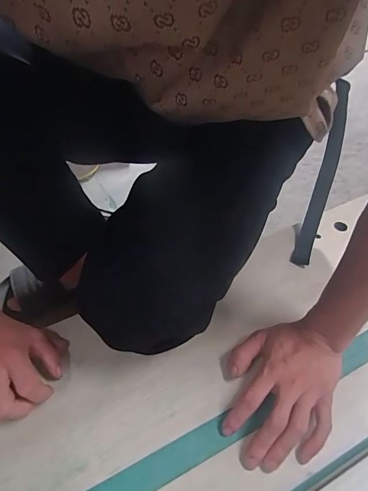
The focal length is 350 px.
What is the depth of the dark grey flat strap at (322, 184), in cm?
54.2
